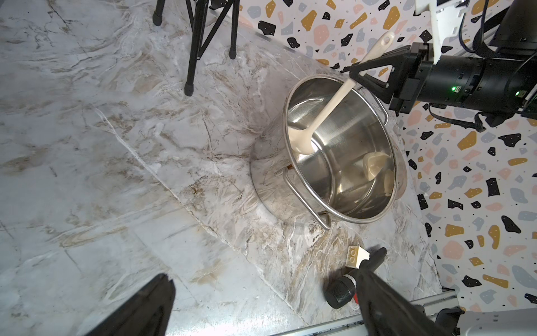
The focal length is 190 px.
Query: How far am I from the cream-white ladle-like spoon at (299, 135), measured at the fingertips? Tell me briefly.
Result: The cream-white ladle-like spoon at (299, 135) is 13.7 inches away.
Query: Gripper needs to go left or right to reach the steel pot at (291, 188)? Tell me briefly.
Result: Pretty sure it's right.
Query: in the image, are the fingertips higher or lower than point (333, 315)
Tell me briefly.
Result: In the image, the fingertips appear higher than point (333, 315).
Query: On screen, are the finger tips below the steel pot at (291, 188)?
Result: Yes.
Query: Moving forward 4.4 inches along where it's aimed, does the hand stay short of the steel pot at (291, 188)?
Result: Yes
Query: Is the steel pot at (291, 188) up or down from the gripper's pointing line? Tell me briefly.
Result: It's down.
